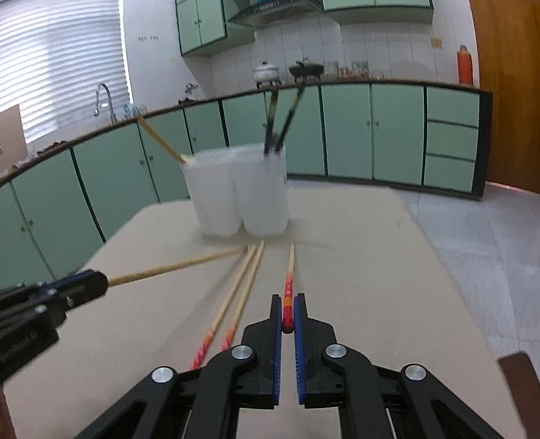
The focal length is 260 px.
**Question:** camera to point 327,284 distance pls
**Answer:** Looking through the camera, point 327,284 is about 27 cm away.

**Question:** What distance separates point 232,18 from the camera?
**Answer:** The estimated depth of point 232,18 from the camera is 175 cm.

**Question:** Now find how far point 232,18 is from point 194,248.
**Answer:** Measured in 3D, the distance from point 194,248 to point 232,18 is 230 cm.

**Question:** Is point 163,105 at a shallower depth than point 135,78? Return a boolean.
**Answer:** false

